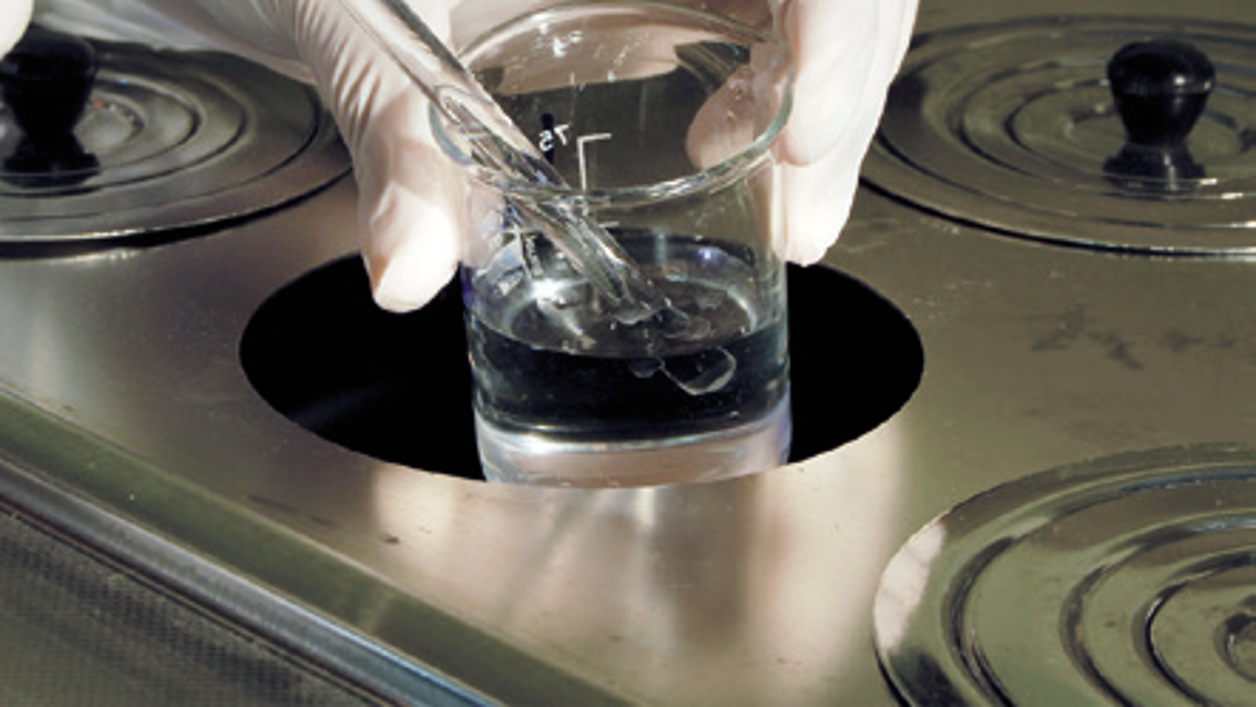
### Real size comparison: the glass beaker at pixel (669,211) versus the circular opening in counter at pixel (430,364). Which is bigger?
circular opening in counter

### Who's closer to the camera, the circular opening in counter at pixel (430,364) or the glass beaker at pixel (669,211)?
glass beaker

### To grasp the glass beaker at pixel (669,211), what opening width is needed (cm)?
4.5

